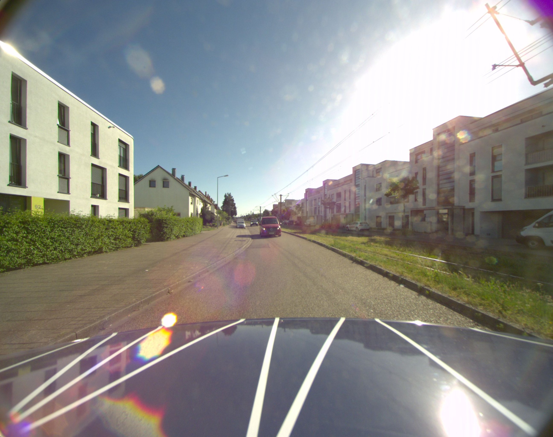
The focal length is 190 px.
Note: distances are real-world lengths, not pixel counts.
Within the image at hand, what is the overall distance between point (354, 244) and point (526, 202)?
54.3 feet

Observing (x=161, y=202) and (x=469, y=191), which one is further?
(x=161, y=202)

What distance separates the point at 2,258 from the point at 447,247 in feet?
58.6

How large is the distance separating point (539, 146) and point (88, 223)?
3170cm

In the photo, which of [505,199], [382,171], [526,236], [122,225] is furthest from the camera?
[382,171]

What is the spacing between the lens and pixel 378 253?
9.46m

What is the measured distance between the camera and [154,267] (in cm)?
637

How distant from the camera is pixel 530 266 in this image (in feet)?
22.1

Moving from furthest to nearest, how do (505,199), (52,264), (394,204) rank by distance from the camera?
(394,204)
(505,199)
(52,264)

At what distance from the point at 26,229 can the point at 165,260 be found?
3673 millimetres

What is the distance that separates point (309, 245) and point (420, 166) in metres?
24.5

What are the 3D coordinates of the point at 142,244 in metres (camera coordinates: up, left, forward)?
(-1.29, 7.31, 10.52)

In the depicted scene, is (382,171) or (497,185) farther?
(382,171)

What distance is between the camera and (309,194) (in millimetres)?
70367

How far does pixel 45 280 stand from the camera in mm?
5002

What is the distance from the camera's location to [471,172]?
20.6 meters

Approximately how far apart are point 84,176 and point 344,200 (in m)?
44.2

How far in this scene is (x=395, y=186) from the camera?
64.9 ft

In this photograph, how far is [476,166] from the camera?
66.0 ft

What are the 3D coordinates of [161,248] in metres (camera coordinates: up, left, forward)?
(-1.48, 6.25, 10.43)

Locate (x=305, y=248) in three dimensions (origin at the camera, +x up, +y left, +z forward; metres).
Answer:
(-1.59, -1.63, 11.26)

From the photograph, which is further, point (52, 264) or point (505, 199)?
point (505, 199)

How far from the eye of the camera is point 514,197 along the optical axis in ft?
56.6
